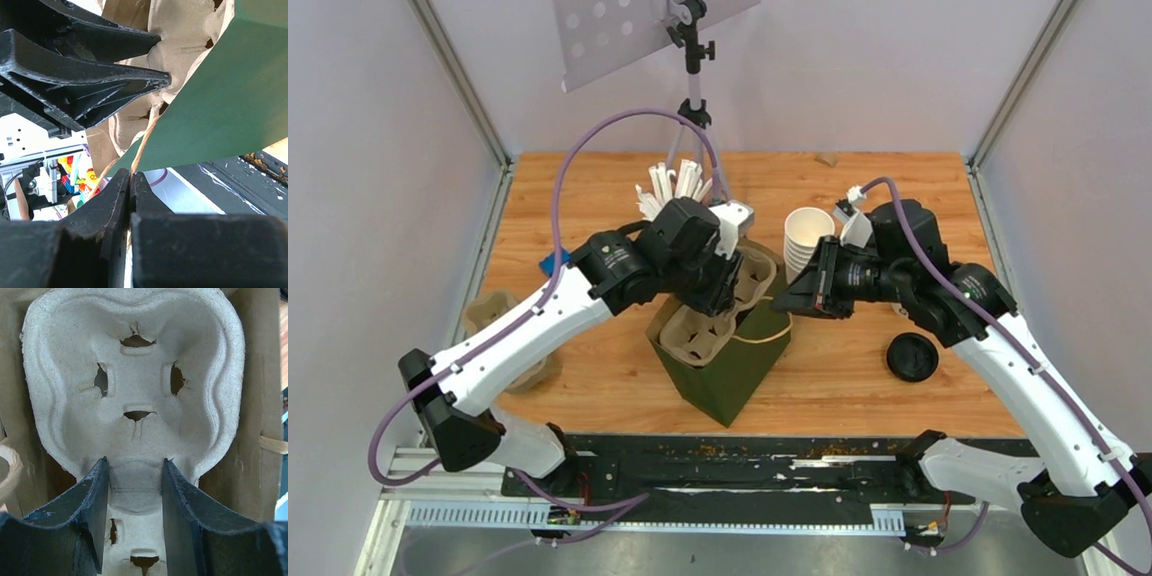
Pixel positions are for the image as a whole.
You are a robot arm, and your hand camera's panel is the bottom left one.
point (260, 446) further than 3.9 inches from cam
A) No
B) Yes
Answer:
B)
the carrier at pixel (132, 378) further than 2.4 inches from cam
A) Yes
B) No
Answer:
A)
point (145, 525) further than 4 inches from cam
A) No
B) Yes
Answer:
B)
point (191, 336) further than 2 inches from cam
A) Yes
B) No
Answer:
A)
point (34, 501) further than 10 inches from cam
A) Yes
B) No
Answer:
B)
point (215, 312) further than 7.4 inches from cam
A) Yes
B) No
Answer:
B)
